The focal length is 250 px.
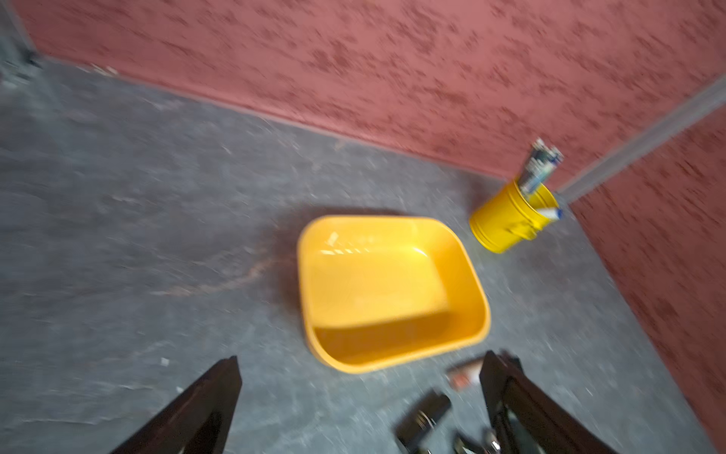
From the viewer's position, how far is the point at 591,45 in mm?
448

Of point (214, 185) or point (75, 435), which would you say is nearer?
point (75, 435)

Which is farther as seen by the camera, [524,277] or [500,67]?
[524,277]

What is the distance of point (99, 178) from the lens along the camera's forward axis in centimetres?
30.4

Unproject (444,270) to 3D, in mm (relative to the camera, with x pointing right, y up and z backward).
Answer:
(133, -67, -403)

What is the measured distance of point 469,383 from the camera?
0.33 m

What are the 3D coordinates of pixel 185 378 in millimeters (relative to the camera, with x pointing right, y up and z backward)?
(-166, -136, -242)

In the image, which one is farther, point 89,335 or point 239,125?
point 239,125

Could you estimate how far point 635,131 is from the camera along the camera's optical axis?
24.62 inches

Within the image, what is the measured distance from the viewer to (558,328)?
0.46 metres

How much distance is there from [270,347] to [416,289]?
215 mm

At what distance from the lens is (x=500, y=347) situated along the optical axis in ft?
1.30

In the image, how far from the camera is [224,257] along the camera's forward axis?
12.25 inches

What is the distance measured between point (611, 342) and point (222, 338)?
687mm

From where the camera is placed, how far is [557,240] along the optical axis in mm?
614

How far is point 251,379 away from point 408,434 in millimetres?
175

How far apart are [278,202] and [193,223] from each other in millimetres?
110

